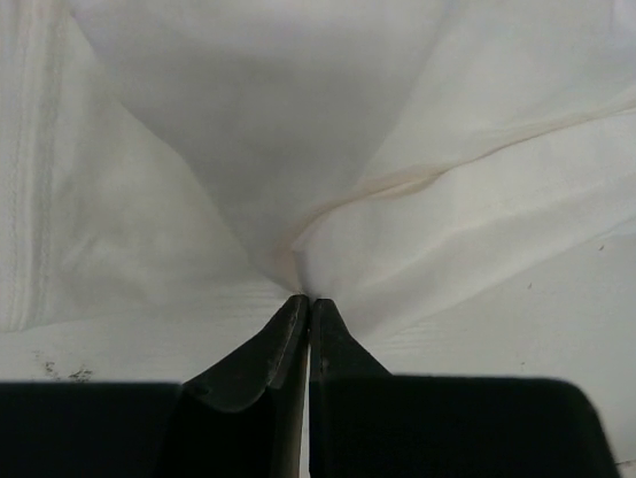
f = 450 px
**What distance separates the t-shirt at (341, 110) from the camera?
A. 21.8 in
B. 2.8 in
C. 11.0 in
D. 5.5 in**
D. 5.5 in

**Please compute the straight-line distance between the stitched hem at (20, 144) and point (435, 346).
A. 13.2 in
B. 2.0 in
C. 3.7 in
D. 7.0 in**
D. 7.0 in

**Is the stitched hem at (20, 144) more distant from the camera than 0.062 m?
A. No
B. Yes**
B. Yes

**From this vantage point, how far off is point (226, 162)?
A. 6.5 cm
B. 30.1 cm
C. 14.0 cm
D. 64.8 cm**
C. 14.0 cm

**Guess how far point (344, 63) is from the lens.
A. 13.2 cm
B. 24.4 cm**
A. 13.2 cm

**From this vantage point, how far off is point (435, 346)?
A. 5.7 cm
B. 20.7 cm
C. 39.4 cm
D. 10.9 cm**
B. 20.7 cm

